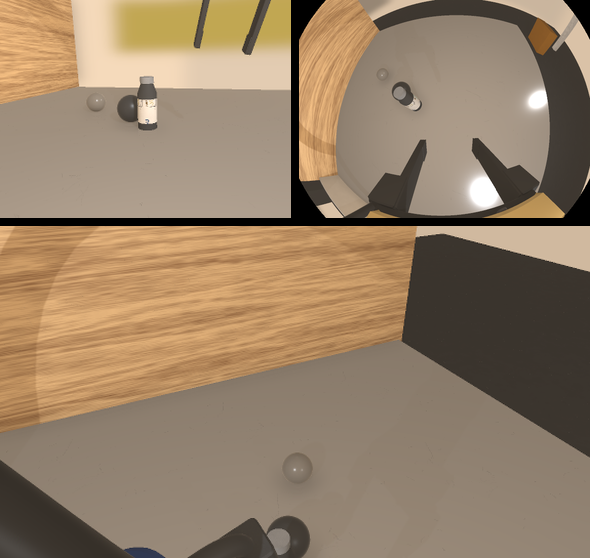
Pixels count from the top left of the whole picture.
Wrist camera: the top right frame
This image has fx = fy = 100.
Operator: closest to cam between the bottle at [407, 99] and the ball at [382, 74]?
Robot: The bottle.
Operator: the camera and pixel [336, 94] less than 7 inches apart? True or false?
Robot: False.
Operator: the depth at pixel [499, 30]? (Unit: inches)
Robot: 15 inches.
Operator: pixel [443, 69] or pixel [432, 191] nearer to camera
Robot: Pixel [432, 191].
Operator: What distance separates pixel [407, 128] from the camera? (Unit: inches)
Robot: 12 inches.
